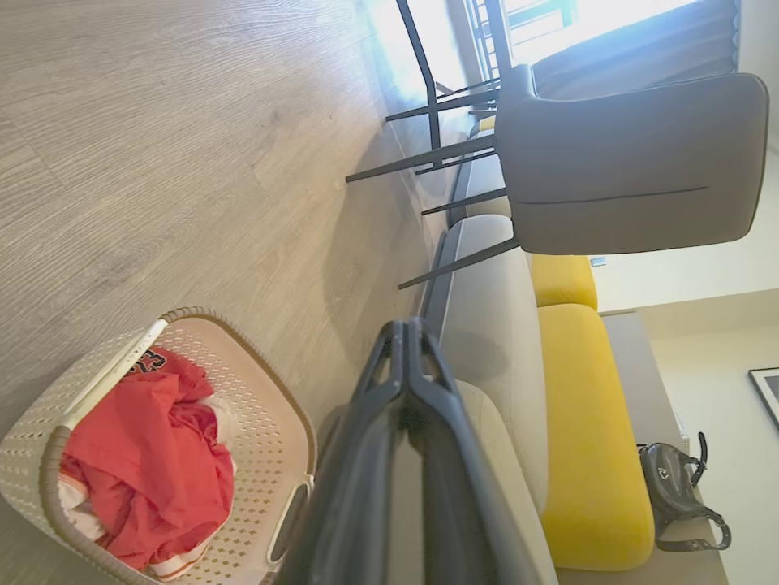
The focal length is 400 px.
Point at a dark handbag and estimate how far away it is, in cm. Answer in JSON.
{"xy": [678, 496], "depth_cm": 163.0}
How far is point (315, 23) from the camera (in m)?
1.076
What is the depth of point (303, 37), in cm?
100.5
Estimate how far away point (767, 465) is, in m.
1.906
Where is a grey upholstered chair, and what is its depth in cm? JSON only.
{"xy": [629, 163], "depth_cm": 87.3}
